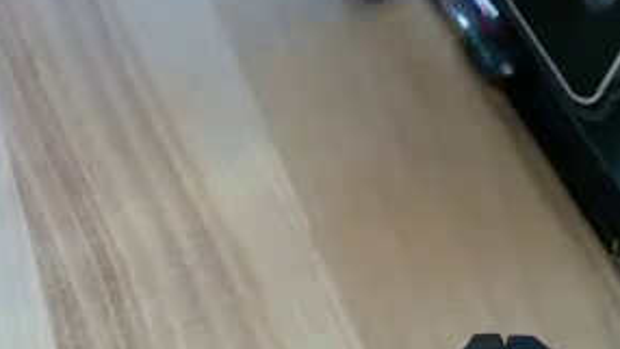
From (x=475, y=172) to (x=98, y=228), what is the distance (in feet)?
0.225

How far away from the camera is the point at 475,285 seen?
0.390 ft

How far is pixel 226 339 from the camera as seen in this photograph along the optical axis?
116mm

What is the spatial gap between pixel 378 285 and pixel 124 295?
0.139 ft

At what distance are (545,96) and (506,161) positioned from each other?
17mm

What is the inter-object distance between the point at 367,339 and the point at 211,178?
0.042 meters

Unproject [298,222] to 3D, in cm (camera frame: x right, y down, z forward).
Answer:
(-0.2, 0.9, 12.7)

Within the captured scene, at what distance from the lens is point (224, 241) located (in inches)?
4.96

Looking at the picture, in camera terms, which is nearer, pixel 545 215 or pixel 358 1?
pixel 545 215

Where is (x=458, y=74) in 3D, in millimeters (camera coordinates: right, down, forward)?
(31, -20, 144)

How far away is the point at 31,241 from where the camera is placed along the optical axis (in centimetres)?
12.8

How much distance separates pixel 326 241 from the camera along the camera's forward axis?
125 mm

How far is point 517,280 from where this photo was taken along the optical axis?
11.9 centimetres

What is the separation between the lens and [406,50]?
0.148m

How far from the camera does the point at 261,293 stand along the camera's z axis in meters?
0.120

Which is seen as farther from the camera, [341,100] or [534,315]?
[341,100]

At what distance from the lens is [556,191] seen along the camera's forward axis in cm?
12.9

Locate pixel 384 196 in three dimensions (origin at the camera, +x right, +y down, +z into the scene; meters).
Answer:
(0.014, 0.004, 0.129)

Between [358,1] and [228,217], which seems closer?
[228,217]

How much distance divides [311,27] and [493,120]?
43mm

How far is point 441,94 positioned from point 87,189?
0.069 meters
